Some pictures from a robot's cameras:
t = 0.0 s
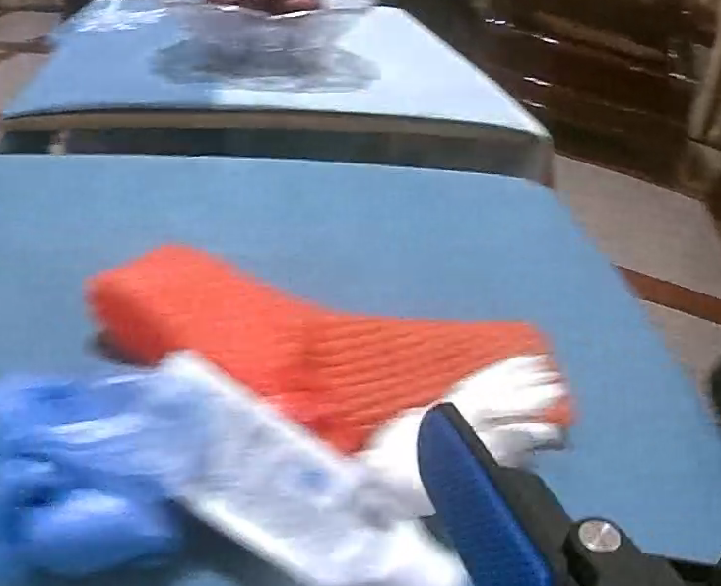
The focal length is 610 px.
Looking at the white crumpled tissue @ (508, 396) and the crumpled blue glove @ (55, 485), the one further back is the white crumpled tissue.
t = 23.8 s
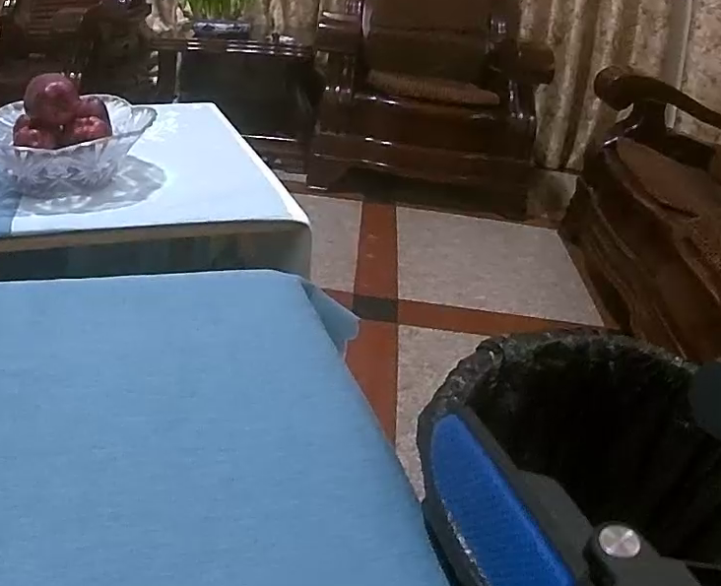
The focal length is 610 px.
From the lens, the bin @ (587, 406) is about 53.1 centimetres away.
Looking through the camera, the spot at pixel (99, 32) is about 209.4 centimetres away.
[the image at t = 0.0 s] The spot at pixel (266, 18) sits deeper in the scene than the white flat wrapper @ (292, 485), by 36.4 centimetres.
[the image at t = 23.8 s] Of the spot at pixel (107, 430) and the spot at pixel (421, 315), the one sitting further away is the spot at pixel (421, 315).
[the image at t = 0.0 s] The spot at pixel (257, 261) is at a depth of 36.9 centimetres.
